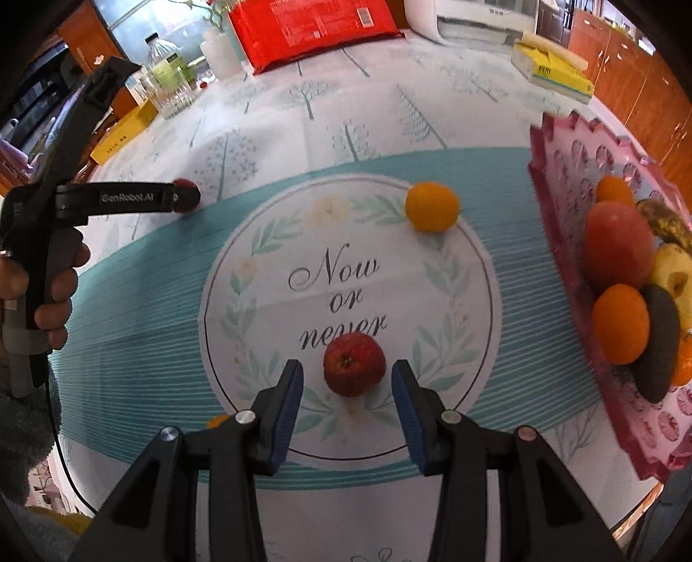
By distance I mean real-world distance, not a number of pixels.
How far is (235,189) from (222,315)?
118 mm

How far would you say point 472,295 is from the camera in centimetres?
14.7

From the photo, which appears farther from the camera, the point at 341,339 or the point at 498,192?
the point at 498,192

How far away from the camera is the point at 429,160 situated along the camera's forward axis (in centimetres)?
18.8

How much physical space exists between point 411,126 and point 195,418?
0.988ft

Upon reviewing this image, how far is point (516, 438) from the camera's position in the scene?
61 millimetres

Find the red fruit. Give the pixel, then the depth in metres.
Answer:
(355,364), 0.121 metres

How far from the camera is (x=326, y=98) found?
9.58 inches

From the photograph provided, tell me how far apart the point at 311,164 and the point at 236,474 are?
0.219m

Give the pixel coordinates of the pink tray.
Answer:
(562, 143)

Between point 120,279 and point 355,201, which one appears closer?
point 355,201

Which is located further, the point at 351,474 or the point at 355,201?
the point at 355,201

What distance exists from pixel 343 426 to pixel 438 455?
80 mm

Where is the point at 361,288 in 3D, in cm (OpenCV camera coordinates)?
(0.9, -0.5, 16.0)

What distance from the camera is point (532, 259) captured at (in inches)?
5.83

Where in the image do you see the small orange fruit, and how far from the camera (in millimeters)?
[431, 206], 144 millimeters

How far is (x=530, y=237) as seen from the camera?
15.4 centimetres

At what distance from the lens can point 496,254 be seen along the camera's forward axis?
0.153m

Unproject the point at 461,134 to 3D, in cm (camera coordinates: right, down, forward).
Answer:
(10.7, -15.3, 19.6)

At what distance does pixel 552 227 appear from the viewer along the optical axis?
8.3cm
